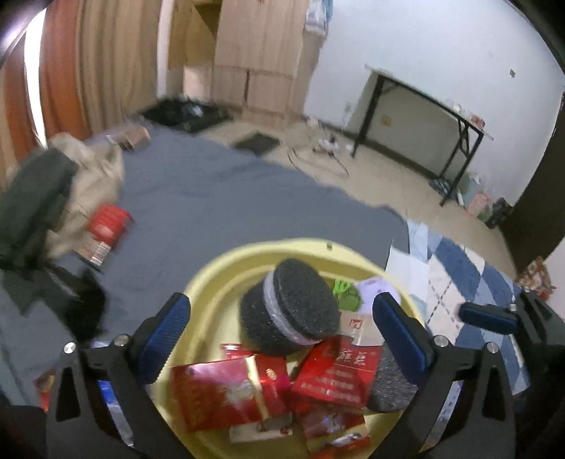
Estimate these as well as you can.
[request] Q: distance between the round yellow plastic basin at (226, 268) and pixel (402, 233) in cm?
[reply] 28.6 centimetres
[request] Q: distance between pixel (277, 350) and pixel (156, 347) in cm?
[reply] 10.8 centimetres
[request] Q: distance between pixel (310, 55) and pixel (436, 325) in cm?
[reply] 188.9 centimetres
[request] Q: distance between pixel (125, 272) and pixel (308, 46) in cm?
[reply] 180.9 centimetres
